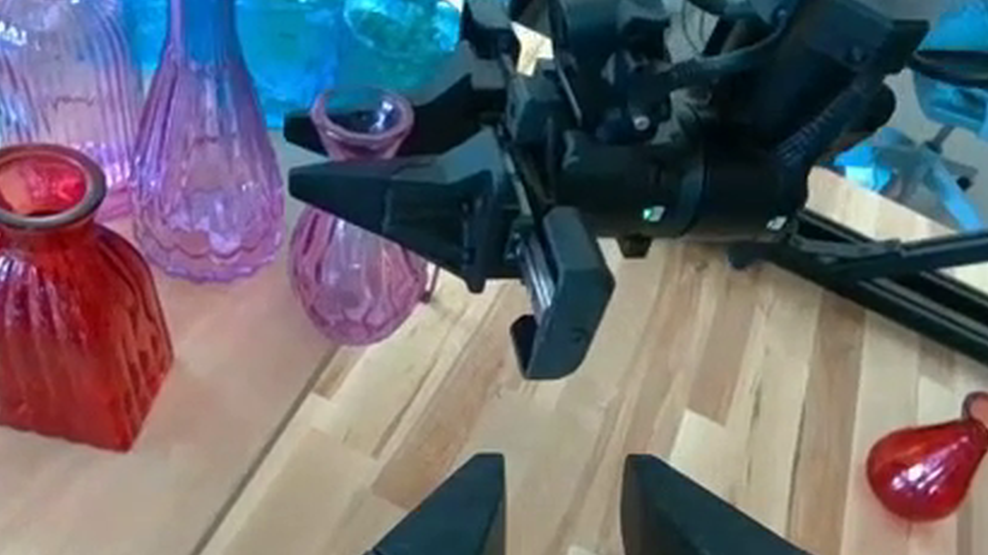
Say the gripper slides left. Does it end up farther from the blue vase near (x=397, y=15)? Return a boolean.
false
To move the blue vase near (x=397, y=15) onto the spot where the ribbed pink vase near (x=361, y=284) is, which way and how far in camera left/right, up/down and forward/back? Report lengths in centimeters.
1.1 centimetres left, 13.0 centimetres down, 3.4 centimetres back
